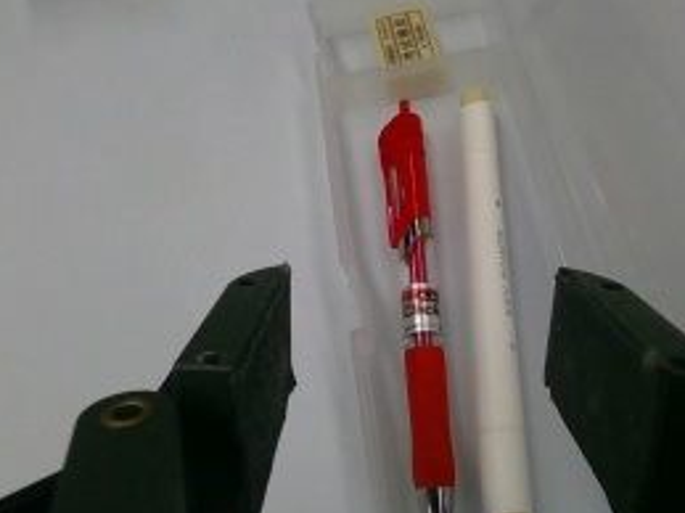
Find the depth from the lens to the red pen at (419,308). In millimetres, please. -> 169
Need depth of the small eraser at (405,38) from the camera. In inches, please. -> 8.6
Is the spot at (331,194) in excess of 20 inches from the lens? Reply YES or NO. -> NO
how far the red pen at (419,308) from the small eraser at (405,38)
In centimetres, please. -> 10.9
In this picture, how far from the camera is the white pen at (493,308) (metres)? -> 0.167
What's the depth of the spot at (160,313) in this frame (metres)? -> 0.197
